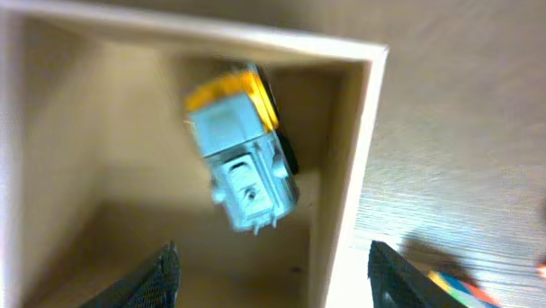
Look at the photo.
| pixel (x=380, y=111) camera range | 23.5 centimetres |
| viewer distance to pixel (x=39, y=205) | 18.2 centimetres |
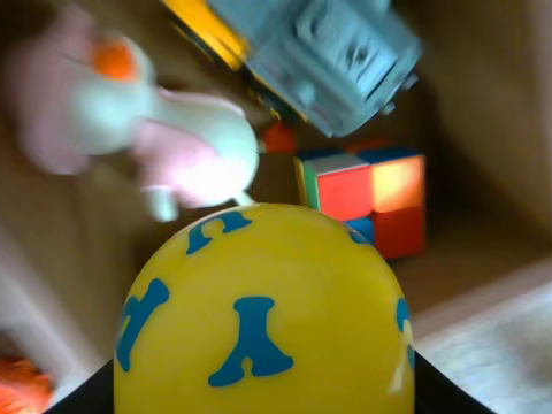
| pixel (x=547, y=324) camera range | 28.6 centimetres |
| viewer distance to pixel (x=508, y=330) | 28.2 centimetres |
